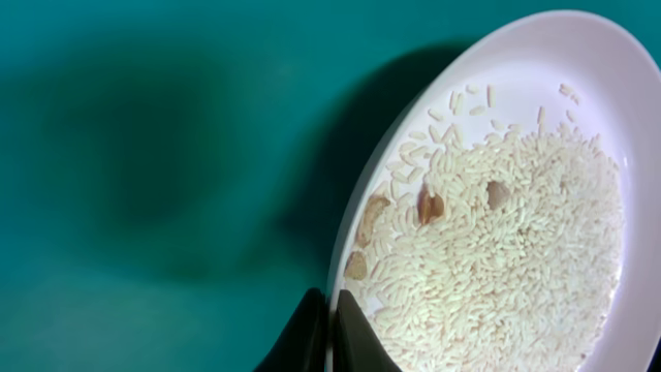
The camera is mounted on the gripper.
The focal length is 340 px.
depth to the spot at pixel column 133, row 216: 4.1 in
viewer distance to the spot at pixel column 125, row 132: 4.0 in
nearest to cam (the spot at pixel column 438, row 52|the spot at pixel column 255, row 89): the spot at pixel column 255, row 89
the spot at pixel column 473, row 296 camera depth: 5.1 in
farther from lens, the spot at pixel column 628, row 295 or the spot at pixel column 284, row 143: the spot at pixel column 628, row 295
the spot at pixel column 133, row 216 distance from the spot at pixel column 125, row 132: 1.0 in
est. distance the spot at pixel column 438, row 52 to the spot at pixel column 284, row 143: 3.0 in
